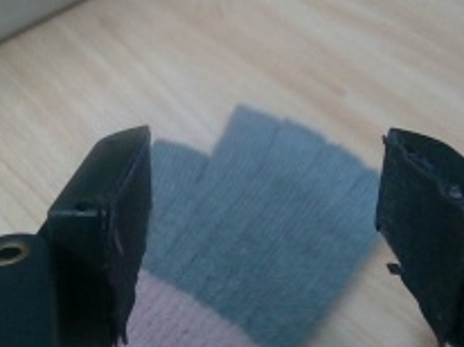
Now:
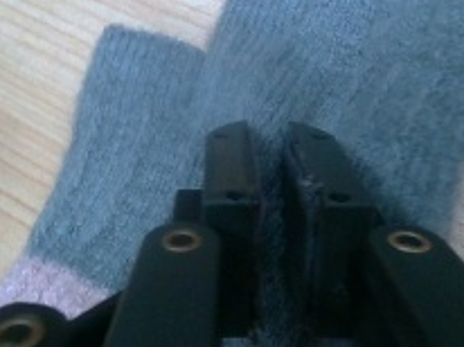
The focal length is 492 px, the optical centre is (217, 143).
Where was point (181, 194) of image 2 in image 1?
moved
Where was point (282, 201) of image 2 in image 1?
on the gripper
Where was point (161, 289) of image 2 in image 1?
on the gripper
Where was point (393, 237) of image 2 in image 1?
on the gripper
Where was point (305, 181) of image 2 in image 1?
on the gripper
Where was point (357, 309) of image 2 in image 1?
on the gripper
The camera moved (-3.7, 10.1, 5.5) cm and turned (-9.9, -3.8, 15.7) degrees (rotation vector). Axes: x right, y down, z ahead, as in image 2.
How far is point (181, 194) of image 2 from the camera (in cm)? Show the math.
Match in image 1: it moved, so can't triangulate
Depth by eye ≈ 8.5 cm
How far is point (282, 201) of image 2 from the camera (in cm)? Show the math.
Match in image 1: it moves with the camera, so can't triangulate
Depth by eye ≈ 8.9 cm
